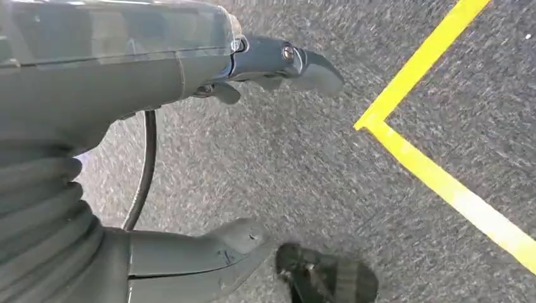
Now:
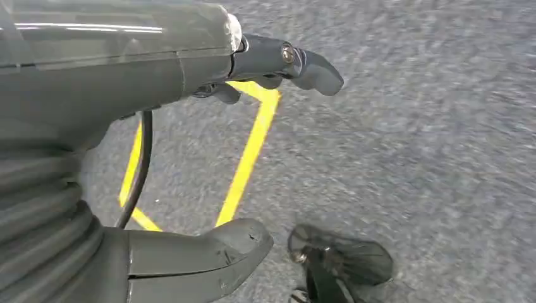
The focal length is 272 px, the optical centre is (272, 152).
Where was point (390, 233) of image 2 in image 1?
[375, 254]
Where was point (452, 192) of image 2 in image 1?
[437, 218]
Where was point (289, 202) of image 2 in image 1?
[278, 217]
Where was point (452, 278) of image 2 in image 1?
out of view
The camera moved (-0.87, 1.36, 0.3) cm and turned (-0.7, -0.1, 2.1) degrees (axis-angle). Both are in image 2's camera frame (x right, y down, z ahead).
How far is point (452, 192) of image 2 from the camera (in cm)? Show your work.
Match in image 1: (437, 218)
Lens distortion: small
With the camera's turn undone = (437, 218) rotated by (0.7, 0.1, -2.1) degrees = (439, 208)
Parallax in y = 208 - 192 = 16 px
Pixels from centre = 208 - 152 = 56 px
Depth = (focal length × move down - pixels from centre × move ahead) / parallax = (272 × 1.36 - 56 × 0.3) / 16 = (369.92 - 16.8) / 16 = 353.12 / 16 = 22.1 cm
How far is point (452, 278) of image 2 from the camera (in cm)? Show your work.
Match in image 1: out of view, so can't triangulate
Depth ≈ 22.4 cm
